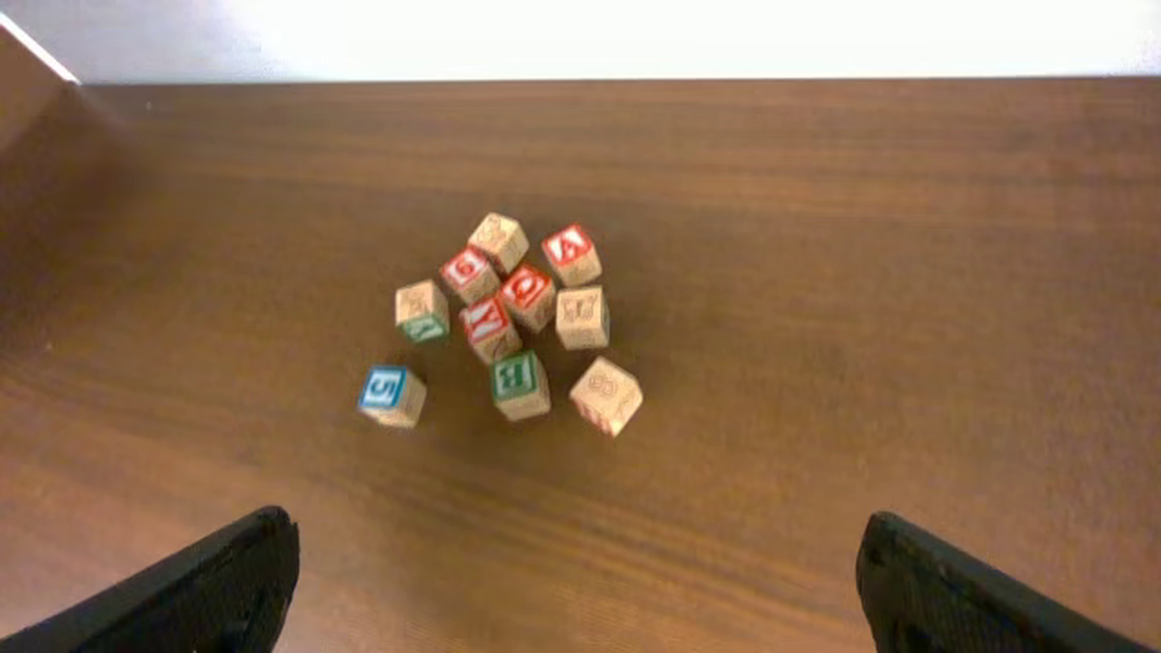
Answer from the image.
width (the tan cube at pixel (x=606, y=396)) (inches): 1.6
